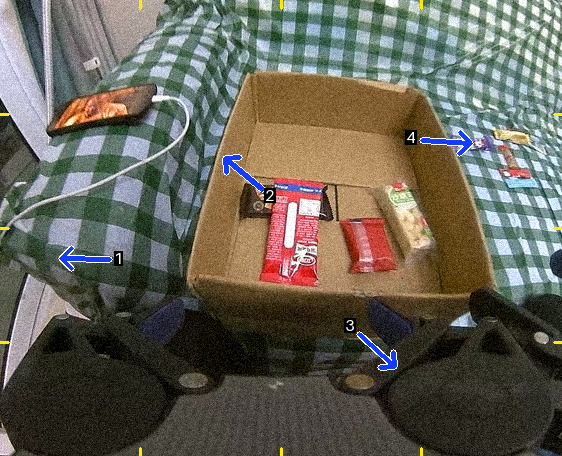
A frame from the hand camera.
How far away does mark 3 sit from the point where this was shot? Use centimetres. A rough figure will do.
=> 6
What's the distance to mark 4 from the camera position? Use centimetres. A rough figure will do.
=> 47
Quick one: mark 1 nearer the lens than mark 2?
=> yes
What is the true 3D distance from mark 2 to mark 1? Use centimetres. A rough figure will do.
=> 21
